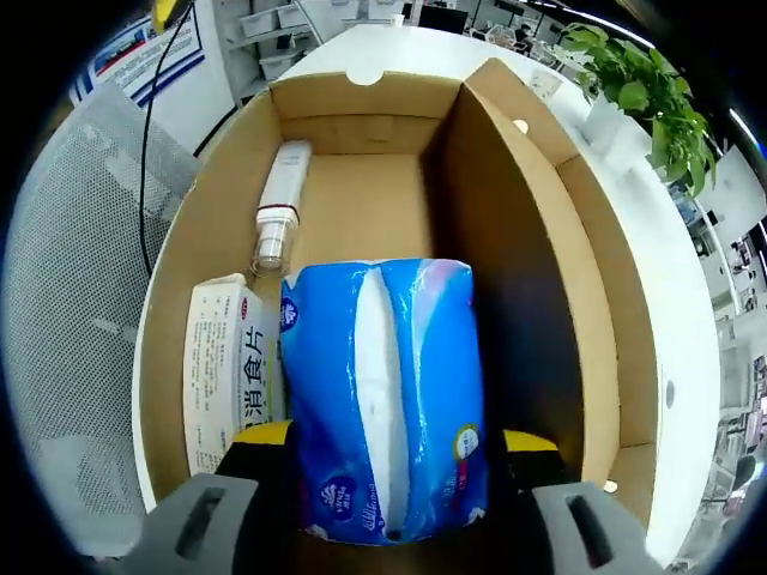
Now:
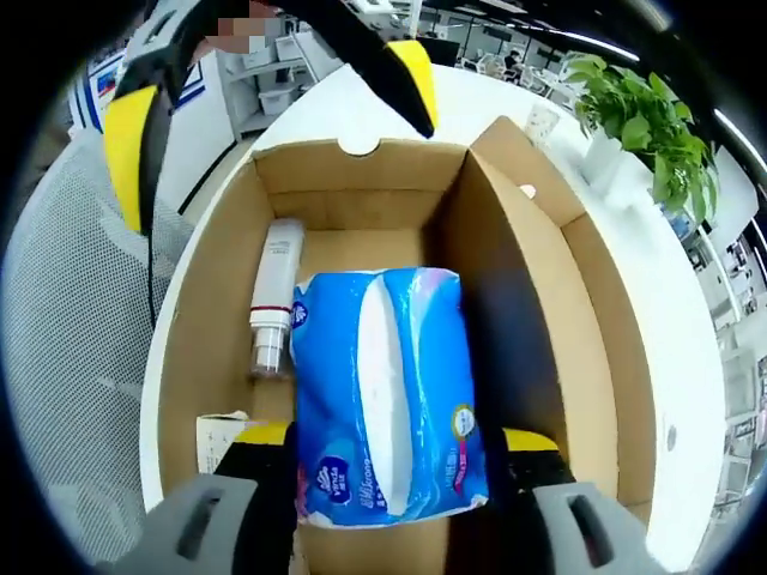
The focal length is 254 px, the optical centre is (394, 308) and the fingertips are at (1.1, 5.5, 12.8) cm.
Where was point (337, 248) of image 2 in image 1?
[340, 173]
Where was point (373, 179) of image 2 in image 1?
[377, 106]
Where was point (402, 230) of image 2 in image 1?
[403, 156]
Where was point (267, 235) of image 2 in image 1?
[277, 154]
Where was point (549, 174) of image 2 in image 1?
[541, 112]
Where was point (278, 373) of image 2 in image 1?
[279, 264]
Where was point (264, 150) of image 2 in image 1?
[279, 81]
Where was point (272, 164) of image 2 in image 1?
[285, 93]
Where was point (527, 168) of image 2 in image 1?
[520, 105]
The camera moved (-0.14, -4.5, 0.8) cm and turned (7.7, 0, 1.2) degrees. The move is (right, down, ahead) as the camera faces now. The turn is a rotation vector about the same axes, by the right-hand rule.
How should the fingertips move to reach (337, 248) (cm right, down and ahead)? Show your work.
Same point in image 1: (340, 173)
Lens distortion: too large to triangulate
Estimated depth ≈ 19.8 cm
Right of the camera ≈ -4.6 cm
Down from the camera ≈ -4.9 cm
Offset = (right, down, depth) - fingertips = (-4.6, -4.9, 19.8) - (1.1, 5.5, 12.8) = (-5.7, -10.4, 7.0) cm
Between the fingers? no
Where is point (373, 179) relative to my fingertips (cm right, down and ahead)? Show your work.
Same point in image 1: (377, 106)
Lens distortion: too large to triangulate
Estimated depth ≈ 16.5 cm
Right of the camera ≈ -1.5 cm
Down from the camera ≈ -9.3 cm
Offset = (right, down, depth) - fingertips = (-1.5, -9.3, 16.5) - (1.1, 5.5, 12.8) = (-2.6, -14.8, 3.7) cm
Between the fingers? no
